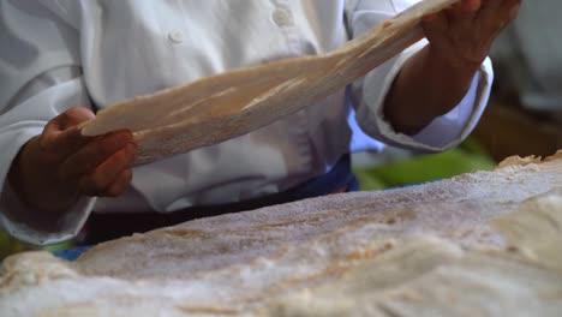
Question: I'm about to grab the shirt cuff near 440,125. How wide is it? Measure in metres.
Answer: 0.15m

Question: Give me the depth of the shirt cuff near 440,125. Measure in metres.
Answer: 1.23m

